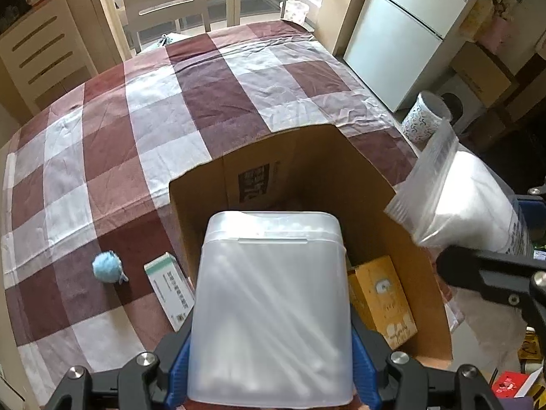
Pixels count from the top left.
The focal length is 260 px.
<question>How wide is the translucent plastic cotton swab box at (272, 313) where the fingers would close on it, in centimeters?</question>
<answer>5.9 cm.</answer>
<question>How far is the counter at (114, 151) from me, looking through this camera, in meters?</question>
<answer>0.346 m.</answer>
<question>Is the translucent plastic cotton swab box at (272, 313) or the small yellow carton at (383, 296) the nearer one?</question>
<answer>The translucent plastic cotton swab box.</answer>
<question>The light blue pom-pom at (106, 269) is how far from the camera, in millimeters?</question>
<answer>276 mm.</answer>
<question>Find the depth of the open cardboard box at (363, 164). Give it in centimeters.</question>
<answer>19.8 cm.</answer>
